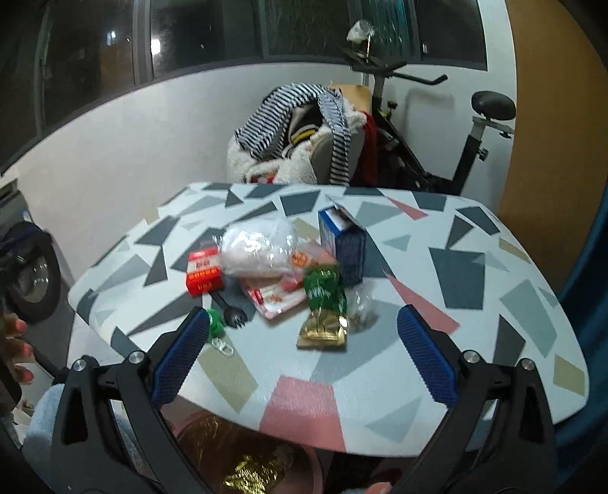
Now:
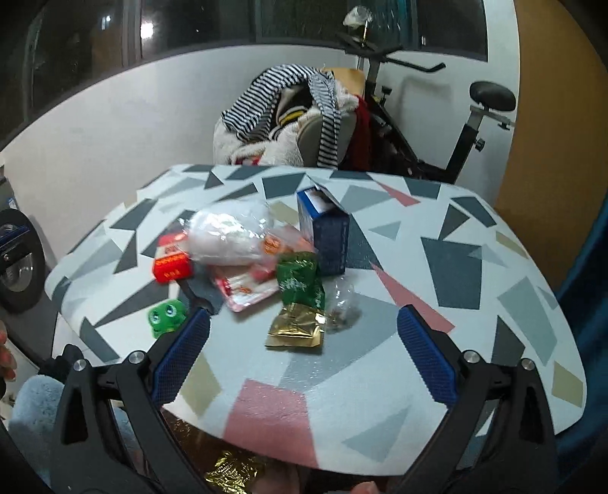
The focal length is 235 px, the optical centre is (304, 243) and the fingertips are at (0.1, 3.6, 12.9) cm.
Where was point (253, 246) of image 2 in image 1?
[283, 260]
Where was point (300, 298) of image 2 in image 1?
[325, 304]
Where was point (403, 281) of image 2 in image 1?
[413, 287]
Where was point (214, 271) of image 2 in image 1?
[245, 283]
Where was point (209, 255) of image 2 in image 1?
[242, 268]
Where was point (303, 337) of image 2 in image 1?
[329, 337]
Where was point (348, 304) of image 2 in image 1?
[367, 308]
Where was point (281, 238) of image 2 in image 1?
[308, 253]
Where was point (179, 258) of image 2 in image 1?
[211, 272]
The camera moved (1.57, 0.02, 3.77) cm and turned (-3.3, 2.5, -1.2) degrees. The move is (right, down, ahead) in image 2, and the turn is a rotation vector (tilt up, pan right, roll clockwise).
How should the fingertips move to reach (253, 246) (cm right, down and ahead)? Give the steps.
Match in image 1: (283, 260)
Lens distortion: small
Without the rotation = (283, 260) rotated by (3.3, -2.5, 1.2) degrees = (272, 246)
Disparity in x = 272 - 253 = 19 px
Pixels from centre = 272 - 304 = -32 px
Depth = (focal length × move right - pixels from centre × move ahead) / disparity = (235 × 1.57 - (-32) × 3.77) / 19 = (368.95 - (-120.64)) / 19 = 489.59 / 19 = 25.8 cm
Right of the camera = (x - centre x) × depth / focal length = (253 - 304) × 25.8 / 235 = -5.6 cm
Down from the camera = (y - centre y) × depth / focal length = (246 - 243) × 25.8 / 235 = 0.3 cm
Offset = (right, down, depth) - fingertips = (-5.6, 0.3, 25.8) - (0.1, 3.6, 12.9) = (-5.7, -3.3, 12.9) cm
Between the fingers? no
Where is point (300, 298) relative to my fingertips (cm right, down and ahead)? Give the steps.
Match in image 1: (325, 304)
Lens distortion: too large to triangulate
Estimated depth ≈ 22.7 cm
Right of the camera = (x - centre x) × depth / focal length = (300 - 304) × 22.7 / 235 = -0.4 cm
Down from the camera = (y - centre y) × depth / focal length = (298 - 243) × 22.7 / 235 = 5.3 cm
Offset = (right, down, depth) - fingertips = (-0.4, 5.3, 22.7) - (0.1, 3.6, 12.9) = (-0.5, 1.7, 9.8) cm
Between the fingers? no
